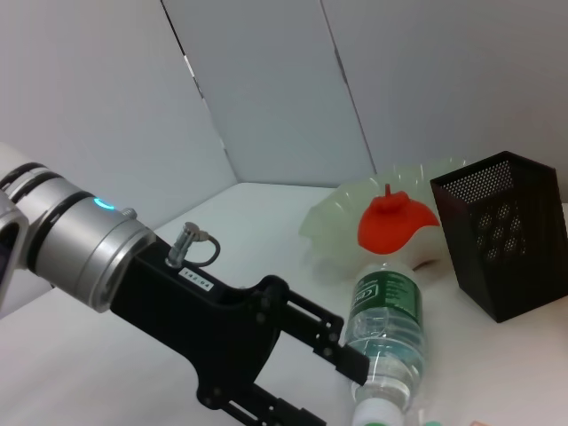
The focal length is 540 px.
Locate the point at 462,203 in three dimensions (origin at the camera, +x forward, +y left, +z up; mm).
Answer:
(406, -130, 8)

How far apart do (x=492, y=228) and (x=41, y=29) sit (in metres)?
0.792

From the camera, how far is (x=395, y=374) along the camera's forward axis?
0.354 meters

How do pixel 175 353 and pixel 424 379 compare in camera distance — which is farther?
pixel 175 353

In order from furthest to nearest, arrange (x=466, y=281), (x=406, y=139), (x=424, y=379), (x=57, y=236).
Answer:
1. (x=406, y=139)
2. (x=466, y=281)
3. (x=424, y=379)
4. (x=57, y=236)

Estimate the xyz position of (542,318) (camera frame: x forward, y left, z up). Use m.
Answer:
(0.428, -0.199, -0.082)

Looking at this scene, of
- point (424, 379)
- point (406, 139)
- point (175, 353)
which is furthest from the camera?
point (406, 139)

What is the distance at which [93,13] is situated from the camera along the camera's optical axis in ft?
3.024

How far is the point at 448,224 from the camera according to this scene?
45.8cm

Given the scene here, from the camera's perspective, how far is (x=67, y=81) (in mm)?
913

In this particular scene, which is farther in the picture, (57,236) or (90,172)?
(90,172)

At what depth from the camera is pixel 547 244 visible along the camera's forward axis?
420 mm

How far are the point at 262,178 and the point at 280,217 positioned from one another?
0.715 feet

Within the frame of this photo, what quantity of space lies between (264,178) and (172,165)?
0.180 meters

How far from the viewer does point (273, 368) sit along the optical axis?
0.494 m

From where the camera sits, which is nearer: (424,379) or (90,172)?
(424,379)

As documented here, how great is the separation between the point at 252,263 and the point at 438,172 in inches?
10.62

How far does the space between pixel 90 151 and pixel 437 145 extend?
0.601m

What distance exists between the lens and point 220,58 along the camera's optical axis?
3.099 ft

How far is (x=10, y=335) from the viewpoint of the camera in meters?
0.801

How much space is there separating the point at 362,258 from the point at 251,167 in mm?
506

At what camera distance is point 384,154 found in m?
0.763

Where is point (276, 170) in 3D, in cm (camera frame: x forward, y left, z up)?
(99.6, 2.5, 8.1)
